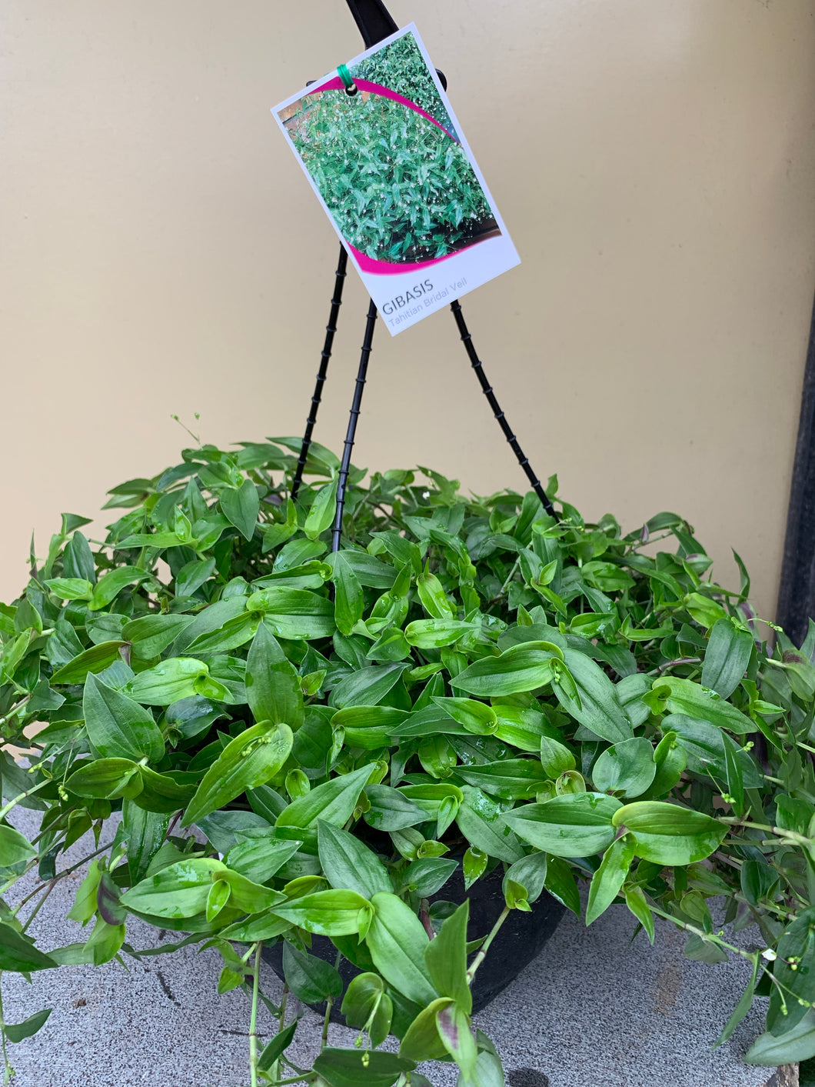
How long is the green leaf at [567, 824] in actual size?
About 0.044m.
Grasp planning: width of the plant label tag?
About 0.091m.
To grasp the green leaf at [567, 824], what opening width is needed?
About 0.025m.
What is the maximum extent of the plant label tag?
About 0.152m.
